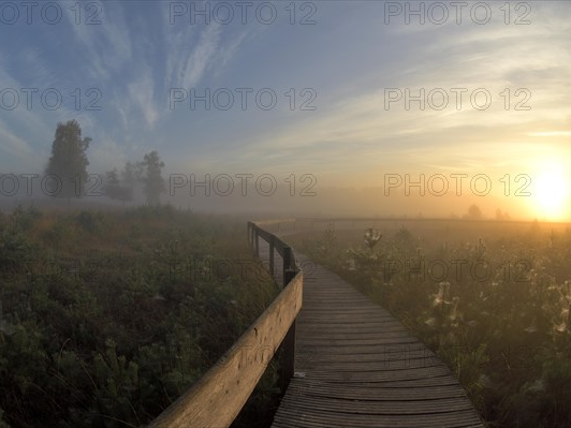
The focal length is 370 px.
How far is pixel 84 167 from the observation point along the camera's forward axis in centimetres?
5164

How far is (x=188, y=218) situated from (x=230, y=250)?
1760cm

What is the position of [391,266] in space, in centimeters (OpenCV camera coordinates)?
(272, 137, 977)

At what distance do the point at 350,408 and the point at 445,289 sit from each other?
3.38m

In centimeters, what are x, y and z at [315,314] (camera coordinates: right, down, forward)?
(54, 187, 696)

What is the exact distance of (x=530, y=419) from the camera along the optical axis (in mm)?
3912

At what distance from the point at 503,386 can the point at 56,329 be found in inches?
246

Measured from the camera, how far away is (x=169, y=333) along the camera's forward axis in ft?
18.5

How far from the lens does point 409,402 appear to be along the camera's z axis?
3.93 metres

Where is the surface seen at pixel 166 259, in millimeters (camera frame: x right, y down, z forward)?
(-3337, 1273, 10437)

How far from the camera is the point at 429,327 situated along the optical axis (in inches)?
236

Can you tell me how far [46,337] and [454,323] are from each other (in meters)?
5.99

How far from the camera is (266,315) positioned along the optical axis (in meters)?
3.10

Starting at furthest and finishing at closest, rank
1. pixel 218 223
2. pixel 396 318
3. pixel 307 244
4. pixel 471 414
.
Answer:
1. pixel 218 223
2. pixel 307 244
3. pixel 396 318
4. pixel 471 414

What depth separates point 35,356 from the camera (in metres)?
4.50

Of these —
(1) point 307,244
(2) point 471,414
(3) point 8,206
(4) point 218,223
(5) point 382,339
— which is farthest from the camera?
(3) point 8,206

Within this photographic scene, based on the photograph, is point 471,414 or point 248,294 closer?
point 471,414

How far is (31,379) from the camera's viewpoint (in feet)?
13.8

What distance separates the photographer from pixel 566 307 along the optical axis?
587cm

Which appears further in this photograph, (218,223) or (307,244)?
(218,223)

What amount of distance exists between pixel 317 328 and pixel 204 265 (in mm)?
4192

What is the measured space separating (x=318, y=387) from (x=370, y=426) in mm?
811

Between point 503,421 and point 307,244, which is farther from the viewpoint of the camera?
point 307,244
